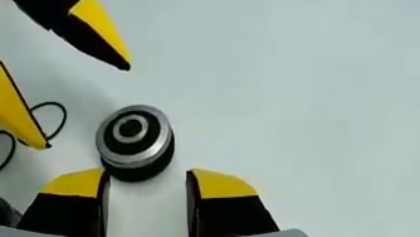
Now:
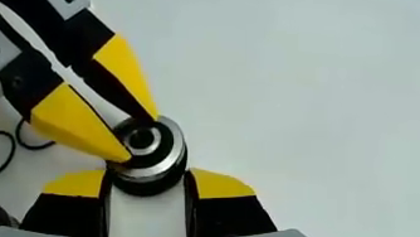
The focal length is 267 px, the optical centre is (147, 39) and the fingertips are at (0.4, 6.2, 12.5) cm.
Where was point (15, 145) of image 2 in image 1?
[15, 143]
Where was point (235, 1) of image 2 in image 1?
out of view
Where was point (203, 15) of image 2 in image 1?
[192, 10]
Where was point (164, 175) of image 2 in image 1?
[153, 159]
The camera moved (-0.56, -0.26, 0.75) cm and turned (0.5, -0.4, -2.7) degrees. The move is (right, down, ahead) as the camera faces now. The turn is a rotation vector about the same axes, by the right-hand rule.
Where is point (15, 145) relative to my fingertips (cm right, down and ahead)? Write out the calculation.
Same point in image 1: (15, 143)
Lens distortion: too large to triangulate
Estimated depth ≈ 15.5 cm
Right of the camera ≈ -9.0 cm
Down from the camera ≈ 7.2 cm
From the fingertips = (right, down, depth) - fingertips = (-9.0, 7.2, 15.5) - (0.4, 6.2, 12.5) = (-9.4, 1.0, 3.0) cm
Between the fingers? no
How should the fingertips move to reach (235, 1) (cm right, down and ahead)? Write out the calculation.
Same point in image 1: out of view, so can't triangulate
Estimated depth ≈ 30.0 cm
Right of the camera ≈ 10.3 cm
Down from the camera ≈ -4.4 cm
From the fingertips = (right, down, depth) - fingertips = (10.3, -4.4, 30.0) - (0.4, 6.2, 12.5) = (9.9, -10.6, 17.5) cm
Between the fingers? no
